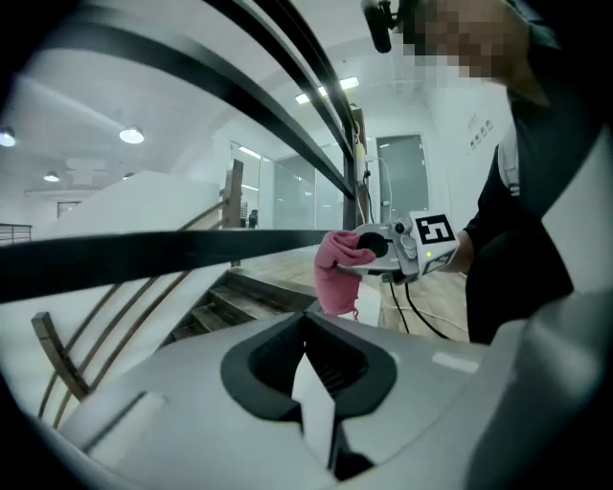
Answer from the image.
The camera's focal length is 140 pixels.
In camera coordinates, the surface at 203,173 has a depth of 2223 millimetres.
In camera coordinates, the surface at 261,157 has a depth of 3099 millimetres.
In camera coordinates, the surface at 186,298 has a depth of 1090 millimetres.
In camera coordinates, the surface at 251,161 has a depth of 2958 millimetres.
In camera coordinates, the surface at 171,223 has a depth of 1002 millimetres.
In camera coordinates, the surface at 176,217 has a depth of 1034 millimetres.
The surface at 182,300 has a depth from the camera of 1055 millimetres.
The segment joining the surface at 203,173 and the surface at 182,300 has a length of 2305 millimetres.
